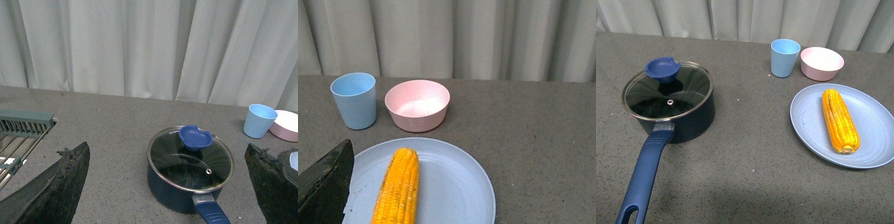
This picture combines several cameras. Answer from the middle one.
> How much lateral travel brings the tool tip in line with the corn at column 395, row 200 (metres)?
With respect to the gripper tips, the lateral displacement of the corn at column 395, row 200 is 0.068 metres left.
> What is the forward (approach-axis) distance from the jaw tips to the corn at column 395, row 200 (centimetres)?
Counting only the direction the gripper points, the corn at column 395, row 200 is ahead of the jaw tips by 15.5 centimetres.
